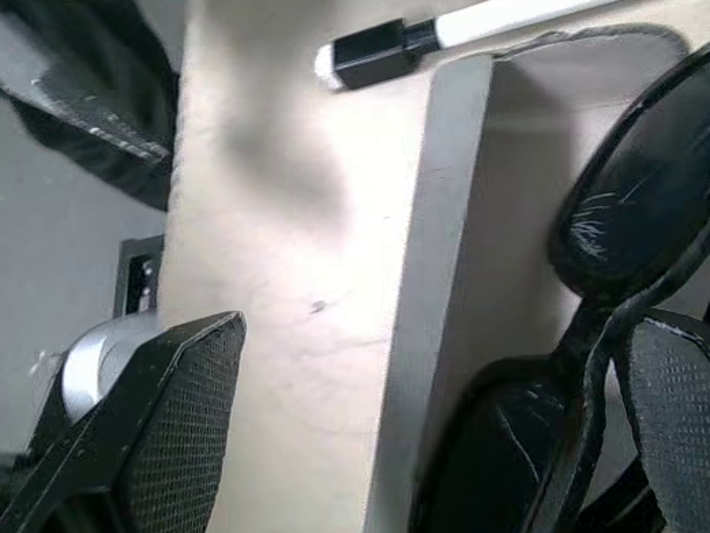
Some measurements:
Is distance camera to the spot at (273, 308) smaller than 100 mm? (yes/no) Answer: no
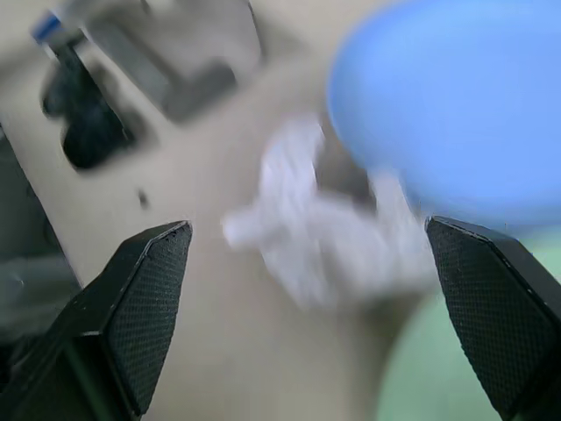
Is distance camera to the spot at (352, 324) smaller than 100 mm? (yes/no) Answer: no
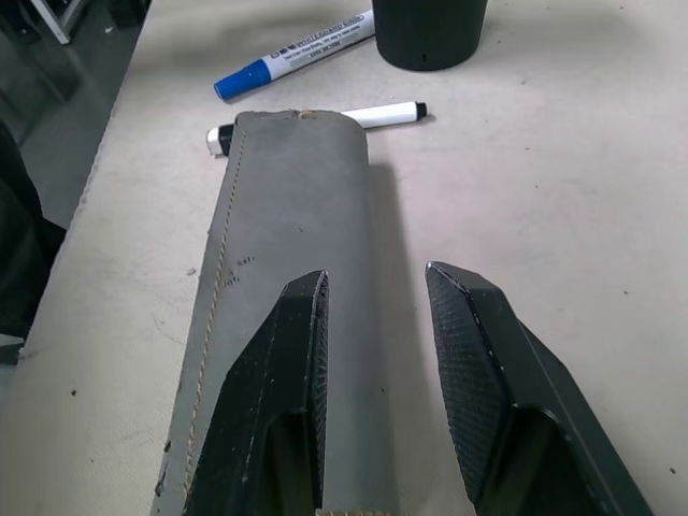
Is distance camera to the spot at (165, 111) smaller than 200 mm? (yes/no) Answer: no
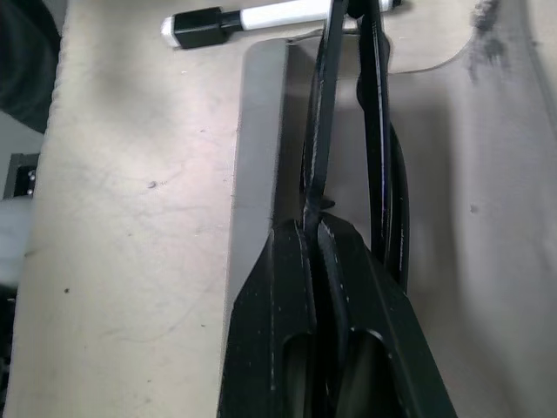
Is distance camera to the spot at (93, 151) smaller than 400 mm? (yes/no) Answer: yes
